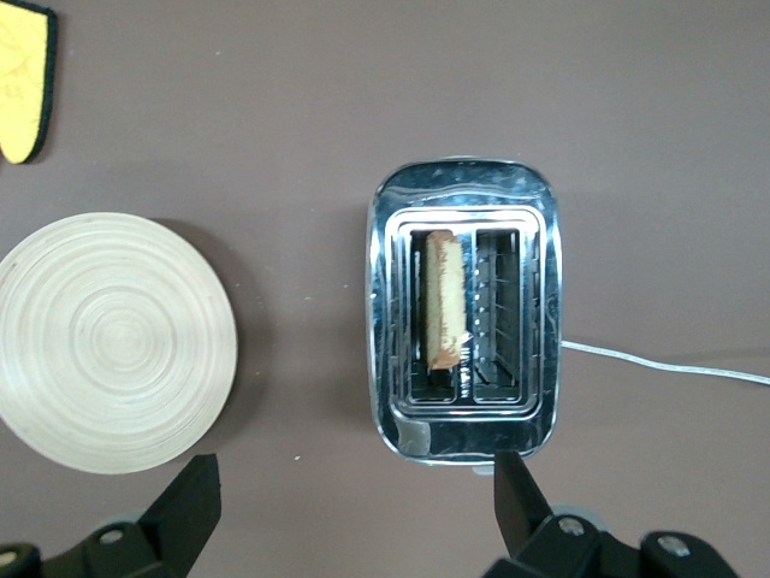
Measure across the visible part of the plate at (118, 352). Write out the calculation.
Physical span ≈ 30.7 cm
Edge pixels: (118, 213), (118, 472)
Span in the image = 472 - 213 = 259 px
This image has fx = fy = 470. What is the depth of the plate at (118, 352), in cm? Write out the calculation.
Distance from the camera = focal length * physical span / span in the image = 470 * 30.7 / 259 = 55.7 cm
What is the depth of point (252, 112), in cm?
54.2
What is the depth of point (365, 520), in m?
0.567
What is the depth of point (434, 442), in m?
0.376
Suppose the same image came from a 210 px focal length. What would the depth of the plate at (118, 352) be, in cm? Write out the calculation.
Distance from the camera = focal length * physical span / span in the image = 210 * 30.7 / 259 = 24.9 cm
